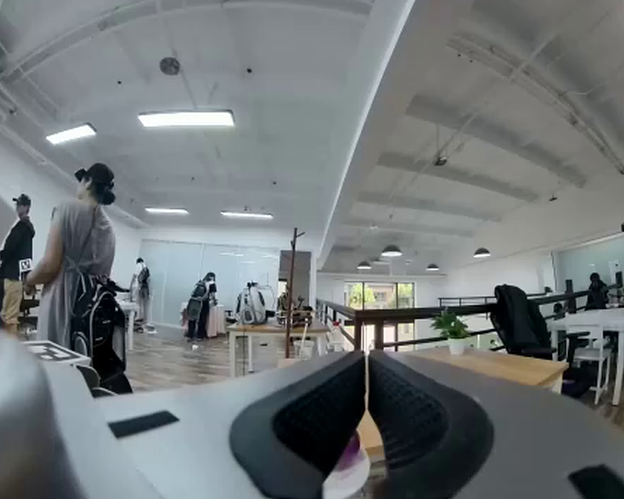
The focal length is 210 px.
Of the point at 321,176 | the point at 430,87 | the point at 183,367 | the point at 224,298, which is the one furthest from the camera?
the point at 224,298

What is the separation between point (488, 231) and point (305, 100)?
6.438 metres

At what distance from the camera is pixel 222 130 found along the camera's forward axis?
3343 millimetres

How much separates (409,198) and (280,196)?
11.005ft

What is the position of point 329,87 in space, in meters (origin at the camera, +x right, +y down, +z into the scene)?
(0.127, -2.086, 2.380)

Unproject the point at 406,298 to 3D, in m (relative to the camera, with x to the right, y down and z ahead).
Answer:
(2.862, 1.549, 5.996)

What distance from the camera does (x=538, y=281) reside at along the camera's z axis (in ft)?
12.617

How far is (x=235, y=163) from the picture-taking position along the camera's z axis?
14.160 feet

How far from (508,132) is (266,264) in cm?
599.2

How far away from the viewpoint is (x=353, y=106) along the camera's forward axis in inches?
102.79

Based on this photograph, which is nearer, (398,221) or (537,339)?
(537,339)

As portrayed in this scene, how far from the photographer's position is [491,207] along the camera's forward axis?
181.02 inches

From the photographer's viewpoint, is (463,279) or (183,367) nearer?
(183,367)

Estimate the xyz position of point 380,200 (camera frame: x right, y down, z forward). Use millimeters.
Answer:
(1636, -1222, 4942)

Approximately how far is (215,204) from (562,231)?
32.148 feet

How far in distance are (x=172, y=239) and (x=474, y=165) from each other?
7.708 metres

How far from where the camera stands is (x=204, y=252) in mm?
5777

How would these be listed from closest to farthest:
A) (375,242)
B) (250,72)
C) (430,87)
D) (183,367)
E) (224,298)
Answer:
(430,87) < (250,72) < (183,367) < (224,298) < (375,242)

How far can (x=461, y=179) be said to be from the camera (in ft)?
11.900

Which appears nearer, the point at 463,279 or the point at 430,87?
the point at 430,87

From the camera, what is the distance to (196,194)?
5685 mm

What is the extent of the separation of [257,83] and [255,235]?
401.1cm

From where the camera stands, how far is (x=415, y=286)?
20.082ft
